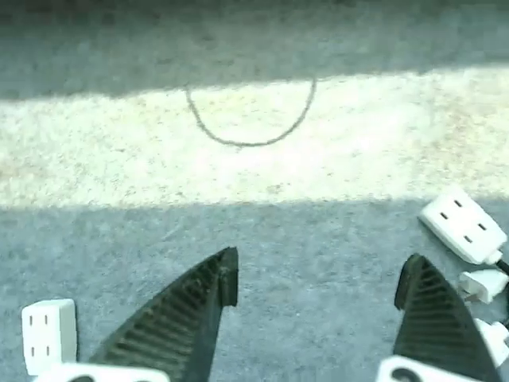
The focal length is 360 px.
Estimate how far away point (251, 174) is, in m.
0.256
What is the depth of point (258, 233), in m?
0.257
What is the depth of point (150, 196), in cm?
26.1
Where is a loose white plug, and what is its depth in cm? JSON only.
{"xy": [483, 282], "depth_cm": 23.4}
